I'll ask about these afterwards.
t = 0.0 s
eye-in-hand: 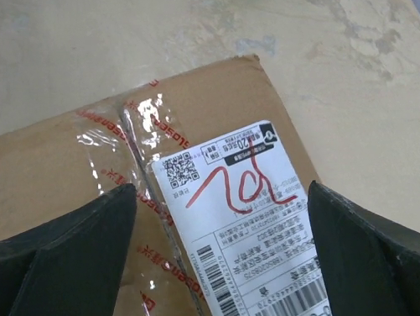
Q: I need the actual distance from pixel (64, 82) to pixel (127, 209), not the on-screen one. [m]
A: 0.297 m
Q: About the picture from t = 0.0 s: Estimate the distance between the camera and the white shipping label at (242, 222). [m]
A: 0.185 m
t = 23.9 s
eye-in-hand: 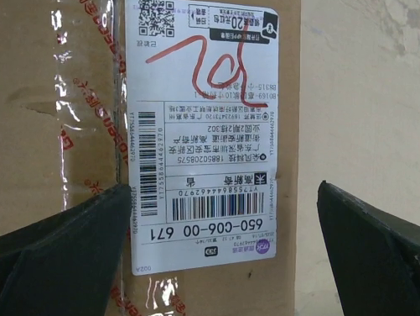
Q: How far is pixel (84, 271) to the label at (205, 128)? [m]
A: 0.082 m
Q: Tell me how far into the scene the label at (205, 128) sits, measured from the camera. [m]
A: 0.160 m
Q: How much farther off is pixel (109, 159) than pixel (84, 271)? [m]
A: 0.043 m
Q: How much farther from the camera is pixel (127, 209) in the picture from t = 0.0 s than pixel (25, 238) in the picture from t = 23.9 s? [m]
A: 0.050 m
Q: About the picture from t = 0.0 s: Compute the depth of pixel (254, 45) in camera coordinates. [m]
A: 0.419 m
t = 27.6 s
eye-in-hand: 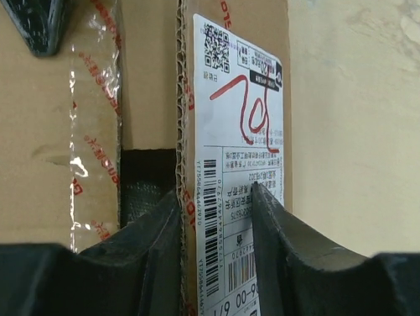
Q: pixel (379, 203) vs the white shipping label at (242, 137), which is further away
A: pixel (379, 203)
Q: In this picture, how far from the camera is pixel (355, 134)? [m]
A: 0.384 m
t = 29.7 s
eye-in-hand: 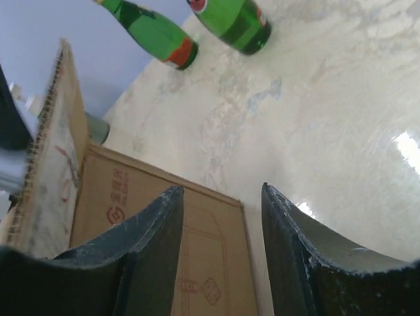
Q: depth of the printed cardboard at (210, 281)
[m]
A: 0.282 m
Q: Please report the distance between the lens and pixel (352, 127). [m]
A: 0.304 m
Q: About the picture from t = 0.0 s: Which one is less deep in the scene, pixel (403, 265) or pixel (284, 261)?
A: pixel (403, 265)
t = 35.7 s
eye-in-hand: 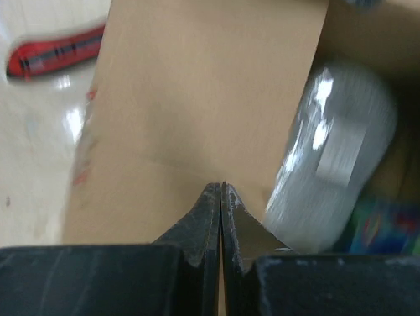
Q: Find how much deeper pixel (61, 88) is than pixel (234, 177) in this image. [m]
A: 0.176 m
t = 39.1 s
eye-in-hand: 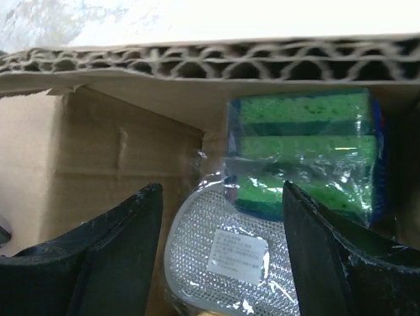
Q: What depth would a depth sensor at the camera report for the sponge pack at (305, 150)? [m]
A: 0.162 m
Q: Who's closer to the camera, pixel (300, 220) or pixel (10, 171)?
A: pixel (300, 220)
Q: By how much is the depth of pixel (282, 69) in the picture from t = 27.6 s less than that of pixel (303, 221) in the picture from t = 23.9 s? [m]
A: 0.220 m
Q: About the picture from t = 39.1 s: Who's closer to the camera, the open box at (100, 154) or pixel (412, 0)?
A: the open box at (100, 154)
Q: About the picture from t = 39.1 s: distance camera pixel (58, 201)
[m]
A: 0.180 m
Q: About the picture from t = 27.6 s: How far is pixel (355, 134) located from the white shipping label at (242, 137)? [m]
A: 0.283 m
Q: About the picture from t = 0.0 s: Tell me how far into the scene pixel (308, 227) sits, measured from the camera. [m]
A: 0.191 m
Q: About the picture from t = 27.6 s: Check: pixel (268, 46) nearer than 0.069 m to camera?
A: no
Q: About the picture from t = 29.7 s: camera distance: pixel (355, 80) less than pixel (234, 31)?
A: yes
